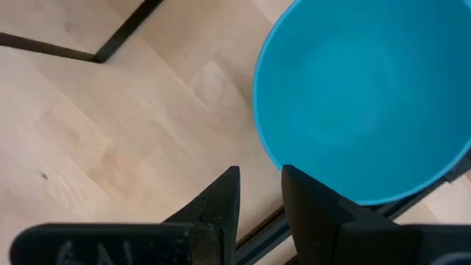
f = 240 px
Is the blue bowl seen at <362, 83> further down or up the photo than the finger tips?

The blue bowl seen at <362, 83> is further up in the photo.

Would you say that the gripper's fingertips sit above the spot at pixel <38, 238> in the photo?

Yes.

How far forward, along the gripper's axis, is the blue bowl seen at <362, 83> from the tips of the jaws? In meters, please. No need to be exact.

I'd say 0.10 m.

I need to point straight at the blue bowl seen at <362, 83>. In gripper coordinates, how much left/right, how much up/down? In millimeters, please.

Shift 94 mm to the right and 26 mm up.

